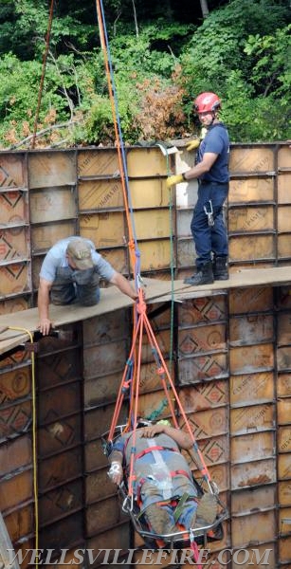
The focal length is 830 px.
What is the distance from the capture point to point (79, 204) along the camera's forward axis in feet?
33.3

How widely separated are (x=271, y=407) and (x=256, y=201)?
3047mm

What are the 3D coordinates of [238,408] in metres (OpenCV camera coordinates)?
(1.34, 1.79, 12.00)

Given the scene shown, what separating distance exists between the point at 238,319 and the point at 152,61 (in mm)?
10144

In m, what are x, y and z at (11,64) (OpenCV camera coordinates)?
(-3.15, -5.17, 19.56)

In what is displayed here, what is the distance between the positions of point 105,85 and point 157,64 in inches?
52.9

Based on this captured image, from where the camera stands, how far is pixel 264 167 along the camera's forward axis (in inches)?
450

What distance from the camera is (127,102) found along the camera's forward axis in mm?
17234

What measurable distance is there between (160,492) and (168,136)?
10.8m

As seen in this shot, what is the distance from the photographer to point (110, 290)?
9.91 meters

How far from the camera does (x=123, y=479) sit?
8094mm

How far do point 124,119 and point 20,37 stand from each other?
604 centimetres

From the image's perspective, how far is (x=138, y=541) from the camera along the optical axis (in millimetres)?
11430

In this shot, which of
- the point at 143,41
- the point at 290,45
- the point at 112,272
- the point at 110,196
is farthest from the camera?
the point at 143,41

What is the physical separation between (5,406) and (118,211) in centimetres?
281

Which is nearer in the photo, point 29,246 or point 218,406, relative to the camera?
point 29,246

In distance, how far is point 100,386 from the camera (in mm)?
10711

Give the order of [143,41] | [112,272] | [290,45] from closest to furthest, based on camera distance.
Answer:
[112,272], [290,45], [143,41]

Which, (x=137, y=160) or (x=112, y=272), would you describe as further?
(x=137, y=160)

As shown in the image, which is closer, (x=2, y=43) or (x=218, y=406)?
(x=218, y=406)

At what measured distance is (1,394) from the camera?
952 cm

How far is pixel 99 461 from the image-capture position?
10.8m

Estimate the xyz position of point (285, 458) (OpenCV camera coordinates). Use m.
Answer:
(2.10, 2.60, 12.42)
